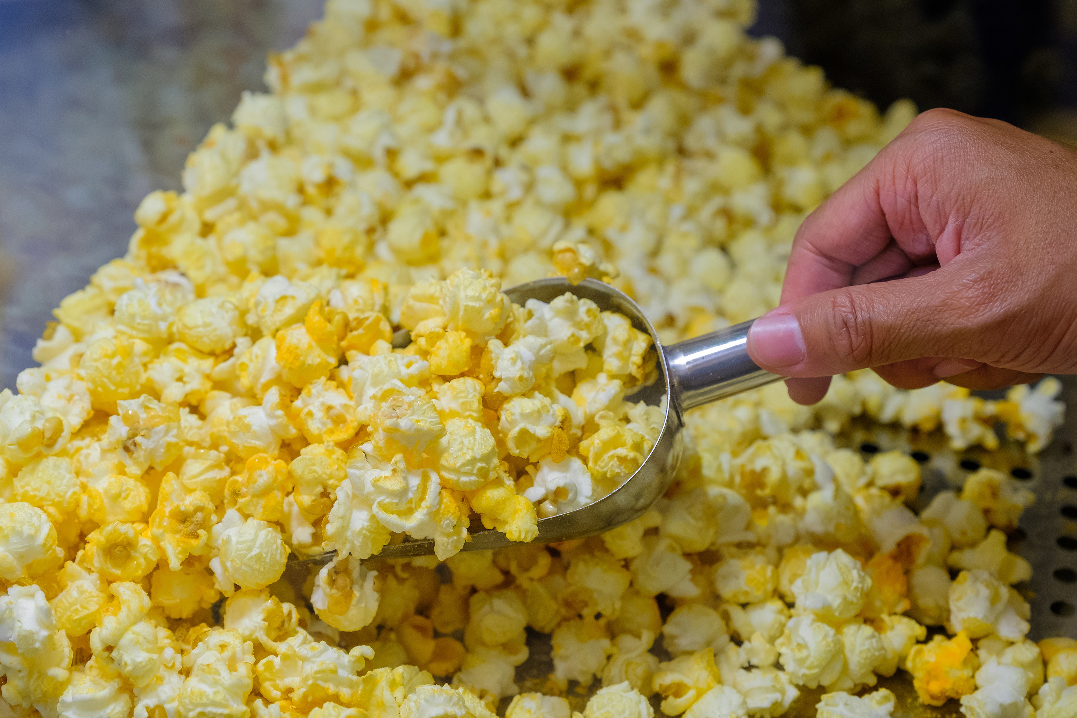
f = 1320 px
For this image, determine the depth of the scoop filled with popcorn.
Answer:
About 41.9 centimetres.
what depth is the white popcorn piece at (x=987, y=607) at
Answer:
About 45.8 centimetres.
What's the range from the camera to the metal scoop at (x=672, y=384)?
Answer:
About 44.5 centimetres.
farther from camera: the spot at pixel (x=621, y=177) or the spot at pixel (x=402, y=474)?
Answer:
The spot at pixel (x=621, y=177).
